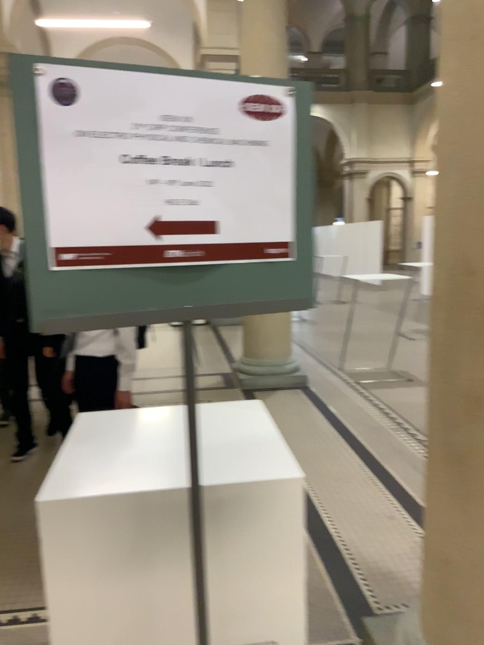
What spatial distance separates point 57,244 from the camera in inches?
31.8

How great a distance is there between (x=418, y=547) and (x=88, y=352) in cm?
188

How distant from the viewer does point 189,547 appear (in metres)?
1.22

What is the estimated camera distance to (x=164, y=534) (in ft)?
3.99

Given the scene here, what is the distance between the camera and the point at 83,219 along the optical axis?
822 mm

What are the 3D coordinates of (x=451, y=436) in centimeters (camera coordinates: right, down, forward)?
(58, 33, 149)

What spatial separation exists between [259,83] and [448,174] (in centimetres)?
69

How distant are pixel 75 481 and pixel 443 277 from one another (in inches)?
42.3

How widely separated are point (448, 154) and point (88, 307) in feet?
3.40

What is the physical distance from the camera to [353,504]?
10.1 feet

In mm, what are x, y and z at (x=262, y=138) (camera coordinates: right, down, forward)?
(35, -294, 900)

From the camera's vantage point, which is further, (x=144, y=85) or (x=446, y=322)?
(x=446, y=322)

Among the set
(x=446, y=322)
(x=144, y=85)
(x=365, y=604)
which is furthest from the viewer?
(x=365, y=604)

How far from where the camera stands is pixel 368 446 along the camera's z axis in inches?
155

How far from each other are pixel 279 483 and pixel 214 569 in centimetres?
26

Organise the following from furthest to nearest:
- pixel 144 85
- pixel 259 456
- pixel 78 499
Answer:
pixel 259 456 > pixel 78 499 > pixel 144 85

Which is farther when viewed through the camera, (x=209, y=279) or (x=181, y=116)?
(x=209, y=279)

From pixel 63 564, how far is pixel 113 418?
0.52 m

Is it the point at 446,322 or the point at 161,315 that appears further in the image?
the point at 446,322

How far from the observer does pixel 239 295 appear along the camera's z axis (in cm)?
94

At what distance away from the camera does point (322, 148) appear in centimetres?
94

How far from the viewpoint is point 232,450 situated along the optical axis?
1.41 meters

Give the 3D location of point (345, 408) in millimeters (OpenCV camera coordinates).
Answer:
(931, 828, 4832)
